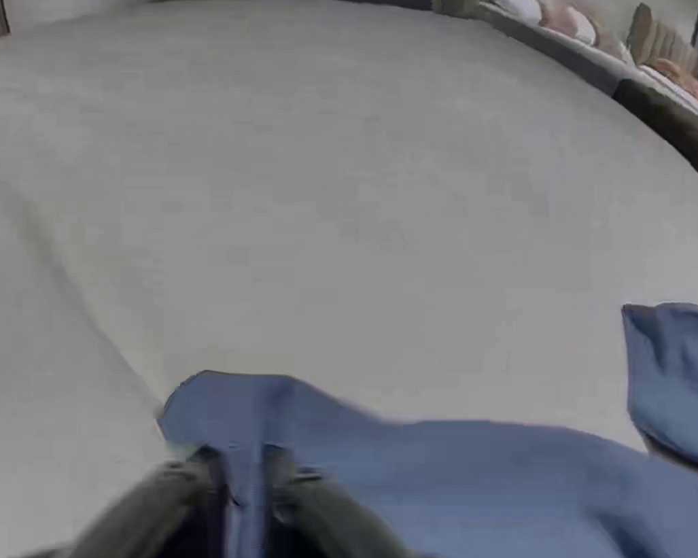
What is the distance between the camera and the spot at pixel (x=198, y=221)?

The spot at pixel (x=198, y=221) sits about 19.1 cm away.

What's the 3D distance the spot at pixel (x=287, y=183) to the spot at pixel (x=198, y=221)?

Straight line: 6.1 cm.

Tell me: the spot at pixel (x=213, y=221) or the spot at pixel (x=99, y=342), which is nearer the camera?

It's the spot at pixel (x=99, y=342).

